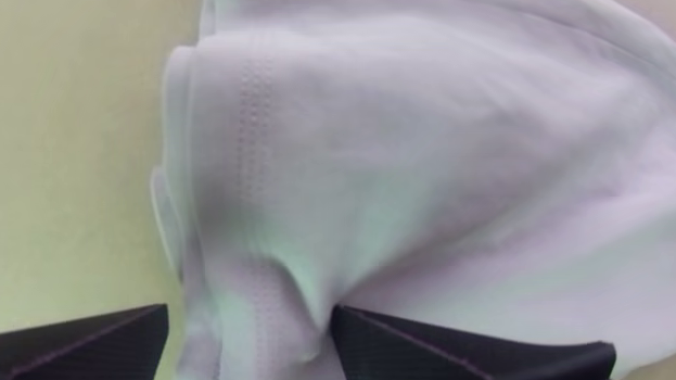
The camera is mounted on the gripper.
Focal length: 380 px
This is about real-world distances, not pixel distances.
As the crow flies, the point at (461, 288) to the point at (152, 95) is 12 centimetres.
The actual distance between the point at (62, 126) and the point at (2, 279) is close to 7 centimetres.
The distance between the lens and the point at (62, 126) is 11 centimetres.
Between the point at (461, 288) and the point at (304, 231), the one that lies farther from the camera is the point at (461, 288).
The actual distance between the point at (79, 66) and the point at (397, 136) is close to 11 centimetres.
Looking through the camera, the point at (397, 136) is about 11 centimetres away.
